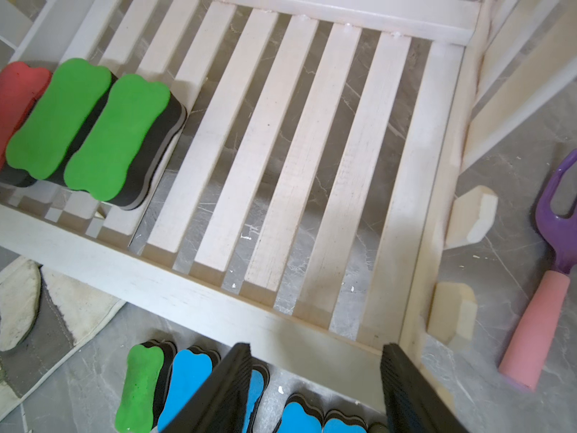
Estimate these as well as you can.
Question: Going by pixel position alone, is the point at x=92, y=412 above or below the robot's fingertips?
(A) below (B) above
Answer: A

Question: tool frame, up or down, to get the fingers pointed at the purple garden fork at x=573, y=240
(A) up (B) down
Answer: B

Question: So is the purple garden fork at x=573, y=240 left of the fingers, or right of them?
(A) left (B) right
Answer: B

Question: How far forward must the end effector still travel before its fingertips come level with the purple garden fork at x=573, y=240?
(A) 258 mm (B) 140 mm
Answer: B

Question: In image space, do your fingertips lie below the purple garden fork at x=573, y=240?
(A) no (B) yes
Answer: B

